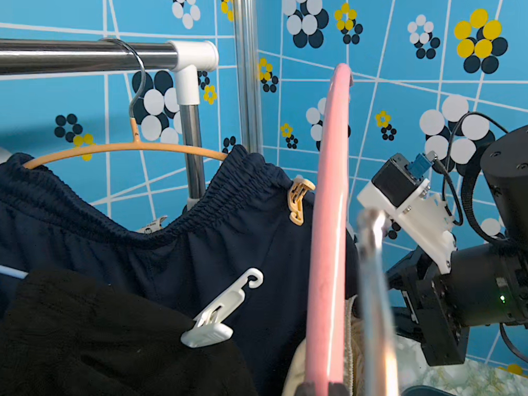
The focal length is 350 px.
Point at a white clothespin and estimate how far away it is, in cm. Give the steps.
Pixel: (221, 313)
Edge pixels: (192, 347), (263, 276)
Size in pixels = √((263 - 192)² + (347 - 276)²) = 100 px
Actual size ≈ 6.8 cm
Depth = focal length · actual size / size in pixels = 350 · 6.8 / 100 = 23.8 cm
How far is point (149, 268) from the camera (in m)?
0.354
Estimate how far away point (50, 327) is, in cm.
21.6
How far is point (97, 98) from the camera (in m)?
0.539
